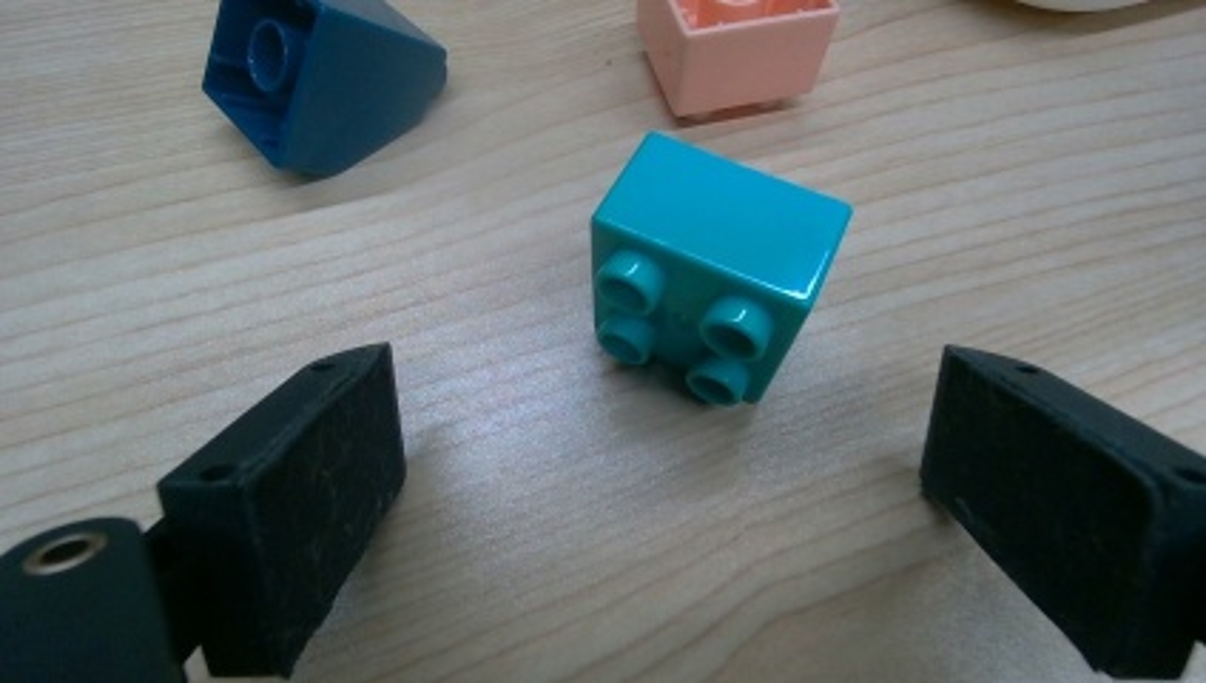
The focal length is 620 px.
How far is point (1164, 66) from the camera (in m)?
0.146
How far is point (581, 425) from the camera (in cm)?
10.5
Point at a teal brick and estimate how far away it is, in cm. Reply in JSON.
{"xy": [718, 263], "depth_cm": 8.1}
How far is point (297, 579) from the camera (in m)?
0.063
